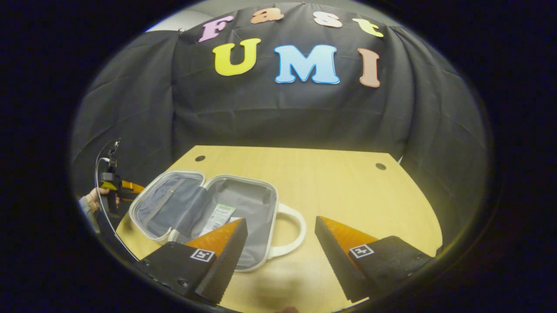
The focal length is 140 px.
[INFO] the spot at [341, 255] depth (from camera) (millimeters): 72
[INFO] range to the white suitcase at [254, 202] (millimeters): 394
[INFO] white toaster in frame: false
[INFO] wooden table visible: true
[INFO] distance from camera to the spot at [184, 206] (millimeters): 288
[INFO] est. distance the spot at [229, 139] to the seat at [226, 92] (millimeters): not in this picture
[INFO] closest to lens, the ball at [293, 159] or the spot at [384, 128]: ball not found
